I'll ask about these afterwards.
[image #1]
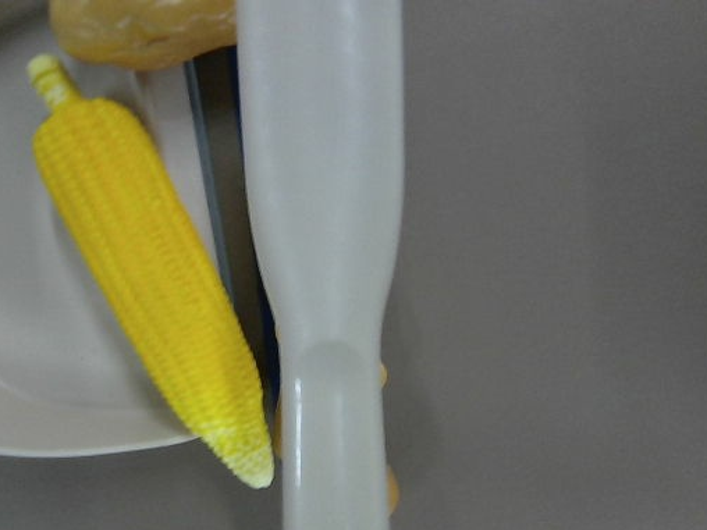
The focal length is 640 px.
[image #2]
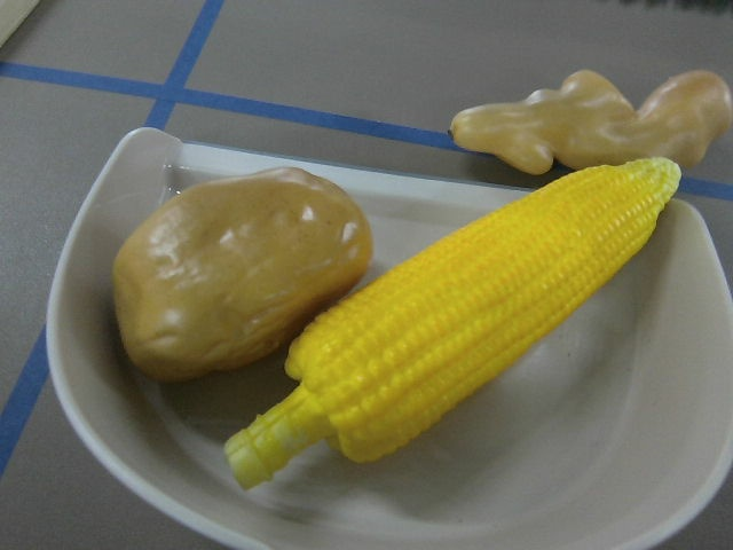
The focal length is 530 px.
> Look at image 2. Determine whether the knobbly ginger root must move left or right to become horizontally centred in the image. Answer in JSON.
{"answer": "left"}
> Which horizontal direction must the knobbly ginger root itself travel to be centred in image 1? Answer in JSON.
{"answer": "right"}
